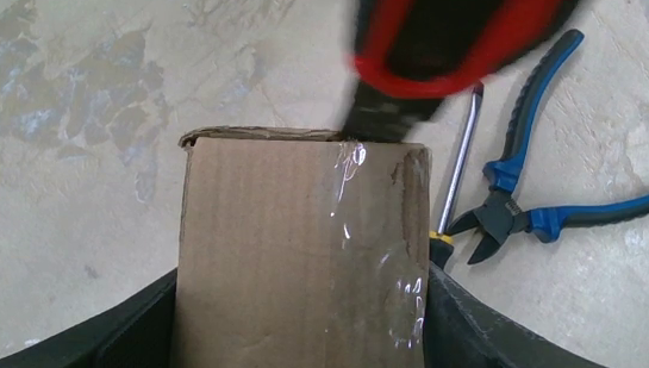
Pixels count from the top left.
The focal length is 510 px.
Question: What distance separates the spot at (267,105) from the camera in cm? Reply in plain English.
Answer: Approximately 32.3 cm.

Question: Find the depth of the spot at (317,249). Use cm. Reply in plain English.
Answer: Around 12.4 cm.

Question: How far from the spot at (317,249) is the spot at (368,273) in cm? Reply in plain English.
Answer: Somewhere around 1.4 cm.

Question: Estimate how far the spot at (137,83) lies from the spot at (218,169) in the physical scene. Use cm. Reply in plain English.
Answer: It's about 23.0 cm.

